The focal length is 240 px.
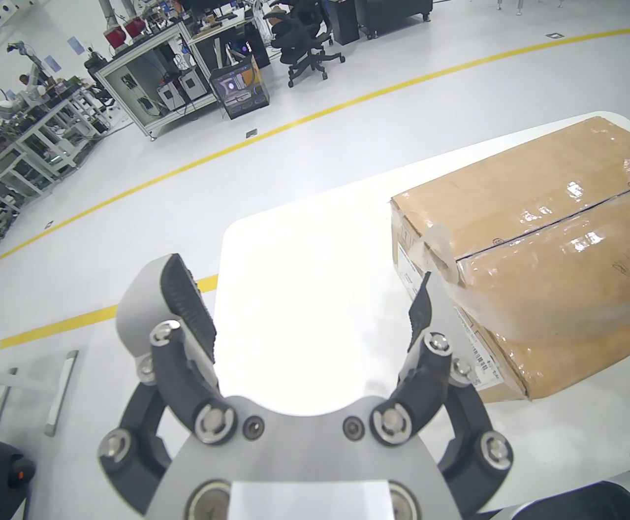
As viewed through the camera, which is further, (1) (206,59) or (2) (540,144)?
(1) (206,59)

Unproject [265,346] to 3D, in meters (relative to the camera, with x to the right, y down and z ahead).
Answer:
(-0.075, 0.151, 0.421)

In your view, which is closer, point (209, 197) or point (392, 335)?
point (392, 335)

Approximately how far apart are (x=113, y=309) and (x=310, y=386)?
5.483ft

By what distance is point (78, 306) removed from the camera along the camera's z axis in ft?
5.200

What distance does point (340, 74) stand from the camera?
2.376 meters

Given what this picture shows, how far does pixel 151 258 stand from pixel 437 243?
1.863 meters

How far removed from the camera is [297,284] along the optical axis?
472mm

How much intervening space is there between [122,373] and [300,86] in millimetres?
2950

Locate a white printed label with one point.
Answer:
[411, 276]

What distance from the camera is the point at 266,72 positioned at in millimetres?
3064

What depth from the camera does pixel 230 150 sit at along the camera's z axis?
7.049ft

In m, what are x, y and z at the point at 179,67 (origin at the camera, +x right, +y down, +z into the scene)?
(-1.609, -2.454, 2.793)

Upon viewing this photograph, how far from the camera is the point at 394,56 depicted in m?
2.257

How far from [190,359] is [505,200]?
32.9 centimetres

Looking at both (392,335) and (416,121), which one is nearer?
(392,335)

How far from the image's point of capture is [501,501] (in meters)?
0.233

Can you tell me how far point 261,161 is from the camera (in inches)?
75.05
